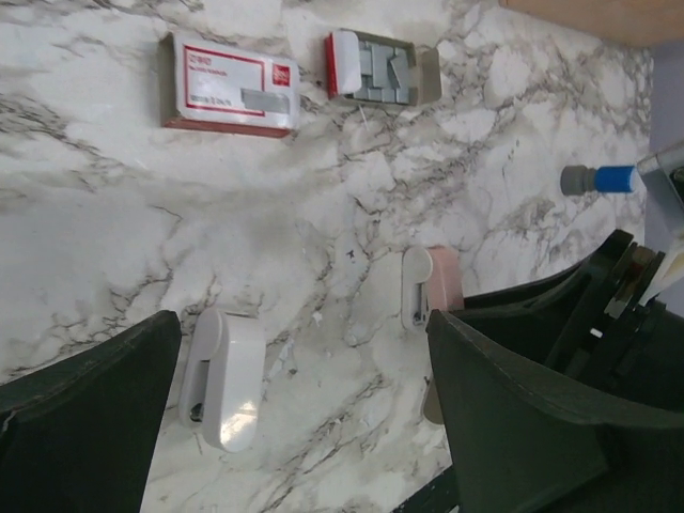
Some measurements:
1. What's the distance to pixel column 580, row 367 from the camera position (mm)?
241
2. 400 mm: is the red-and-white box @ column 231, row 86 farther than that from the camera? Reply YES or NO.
NO
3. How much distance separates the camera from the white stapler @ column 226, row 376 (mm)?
210
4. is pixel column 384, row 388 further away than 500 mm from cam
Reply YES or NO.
NO
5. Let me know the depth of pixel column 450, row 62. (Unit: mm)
354
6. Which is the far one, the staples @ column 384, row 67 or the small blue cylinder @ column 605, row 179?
small blue cylinder
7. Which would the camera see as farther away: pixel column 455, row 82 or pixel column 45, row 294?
pixel column 455, row 82
